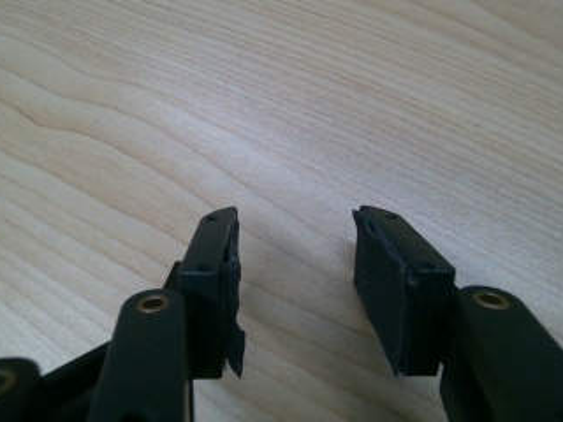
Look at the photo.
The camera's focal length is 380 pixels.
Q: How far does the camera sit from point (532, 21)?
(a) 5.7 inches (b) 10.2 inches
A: a
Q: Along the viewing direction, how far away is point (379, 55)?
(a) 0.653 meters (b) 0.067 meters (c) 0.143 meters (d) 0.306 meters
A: c
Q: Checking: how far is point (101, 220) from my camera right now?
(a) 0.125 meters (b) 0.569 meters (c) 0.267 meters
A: a
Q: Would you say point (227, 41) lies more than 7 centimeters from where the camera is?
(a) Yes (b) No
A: a
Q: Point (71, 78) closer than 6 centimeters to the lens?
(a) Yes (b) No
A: b
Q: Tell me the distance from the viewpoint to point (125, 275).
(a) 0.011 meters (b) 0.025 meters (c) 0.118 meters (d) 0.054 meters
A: c
